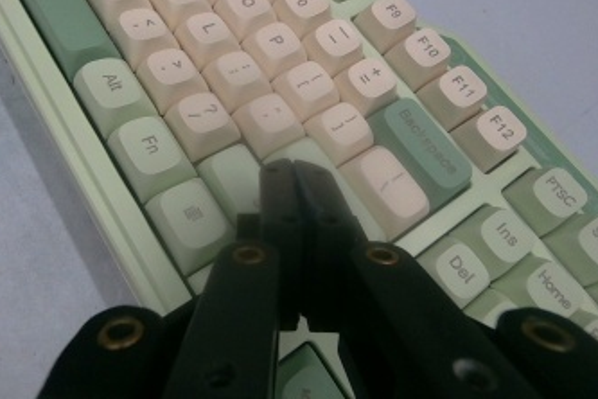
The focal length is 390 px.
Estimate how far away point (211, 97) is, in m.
0.119
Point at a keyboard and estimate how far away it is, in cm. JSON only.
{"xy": [203, 72], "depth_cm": 12.7}
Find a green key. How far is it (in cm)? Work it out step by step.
Location: (406, 132)
Opposite edges: (386, 108), (457, 192)
Size in the image = √((457 - 386)² + (192 - 108)²) = 110 px
Actual size ≈ 3.4 cm
Distance = focal length · actual size / size in the image = 390 · 3.4 / 110 = 12.1 cm
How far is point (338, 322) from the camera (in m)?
0.080
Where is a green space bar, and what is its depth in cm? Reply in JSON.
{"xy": [70, 29], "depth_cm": 12.0}
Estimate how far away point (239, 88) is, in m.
0.123
